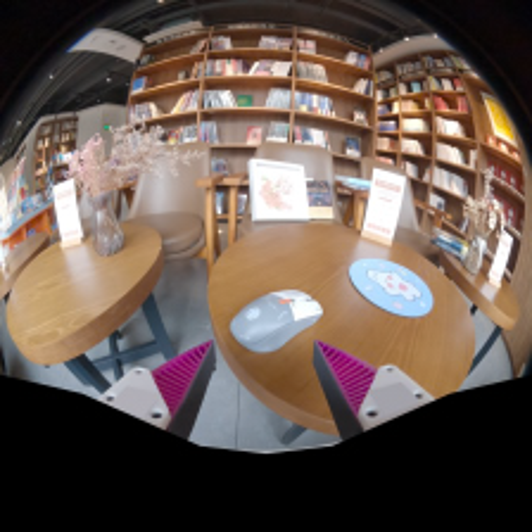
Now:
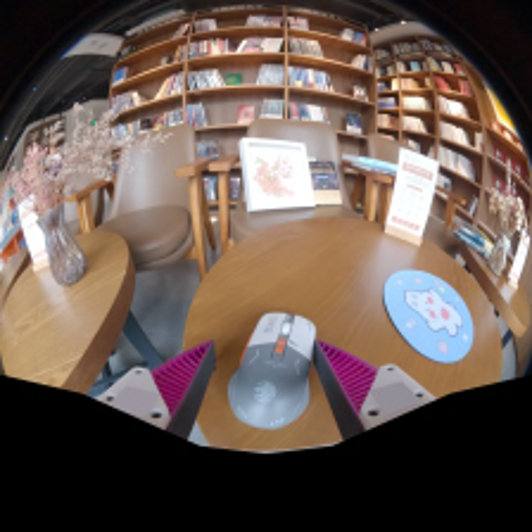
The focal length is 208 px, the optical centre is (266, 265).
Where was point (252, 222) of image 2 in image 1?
[256, 228]
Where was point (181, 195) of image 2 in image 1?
[196, 204]
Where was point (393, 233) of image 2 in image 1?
[368, 236]
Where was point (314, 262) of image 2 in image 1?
[300, 249]
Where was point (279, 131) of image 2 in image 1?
[282, 154]
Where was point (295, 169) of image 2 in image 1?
[294, 188]
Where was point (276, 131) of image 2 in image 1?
[280, 154]
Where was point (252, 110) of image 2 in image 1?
[260, 132]
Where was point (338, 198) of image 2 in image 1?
[330, 213]
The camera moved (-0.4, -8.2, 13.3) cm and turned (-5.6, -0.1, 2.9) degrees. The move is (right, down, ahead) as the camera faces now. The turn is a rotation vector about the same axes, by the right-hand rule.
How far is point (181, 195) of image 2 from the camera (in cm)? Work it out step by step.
Same point in image 1: (196, 204)
Lens distortion: too large to triangulate
Depth by eye ≈ 87.8 cm
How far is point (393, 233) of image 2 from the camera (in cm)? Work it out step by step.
Same point in image 1: (368, 236)
Lens distortion: too large to triangulate
Depth by eye ≈ 44.0 cm
